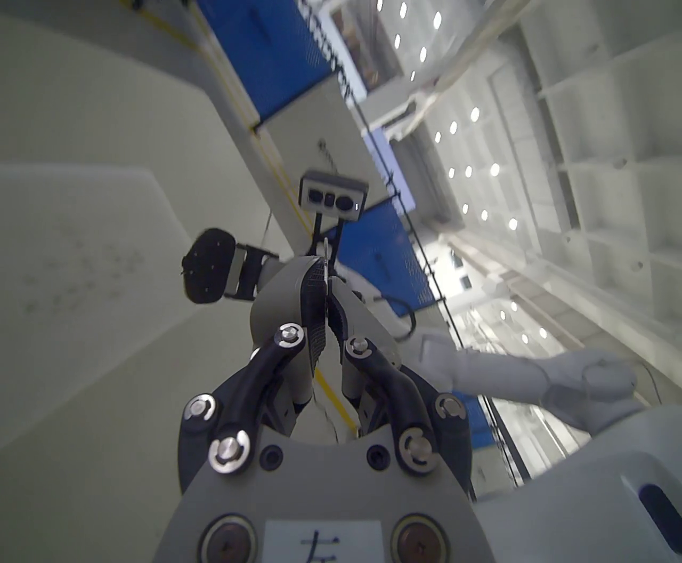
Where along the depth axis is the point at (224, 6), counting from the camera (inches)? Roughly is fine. 86 inches or so.
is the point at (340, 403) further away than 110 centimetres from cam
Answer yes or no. yes
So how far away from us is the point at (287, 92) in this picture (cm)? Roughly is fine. Somewhere near 242 centimetres.
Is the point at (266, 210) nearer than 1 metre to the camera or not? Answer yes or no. yes
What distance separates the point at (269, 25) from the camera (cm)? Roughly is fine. Close to 222 centimetres.
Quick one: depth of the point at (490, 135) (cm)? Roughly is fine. The depth is 555 centimetres.
